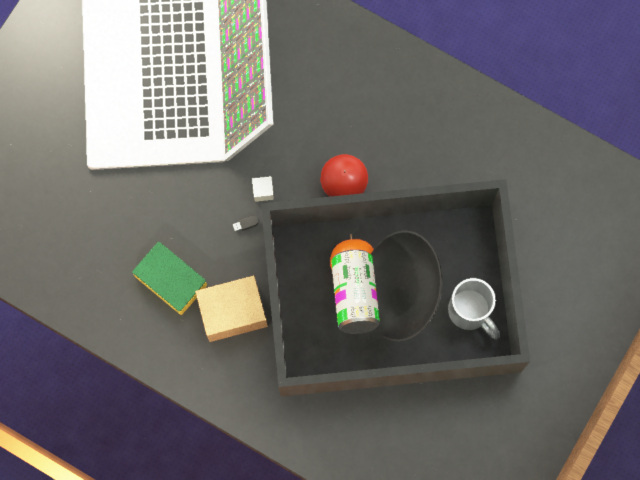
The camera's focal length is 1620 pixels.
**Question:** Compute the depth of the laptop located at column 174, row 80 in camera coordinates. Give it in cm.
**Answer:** approx. 278 cm

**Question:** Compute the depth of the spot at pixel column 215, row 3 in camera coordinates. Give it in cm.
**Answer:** approx. 281 cm

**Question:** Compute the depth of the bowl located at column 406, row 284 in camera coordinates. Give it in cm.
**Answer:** approx. 261 cm

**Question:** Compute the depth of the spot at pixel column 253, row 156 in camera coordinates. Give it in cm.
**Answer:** approx. 276 cm

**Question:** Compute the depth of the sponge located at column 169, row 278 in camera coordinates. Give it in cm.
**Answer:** approx. 268 cm

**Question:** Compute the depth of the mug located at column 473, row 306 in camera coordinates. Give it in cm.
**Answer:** approx. 270 cm

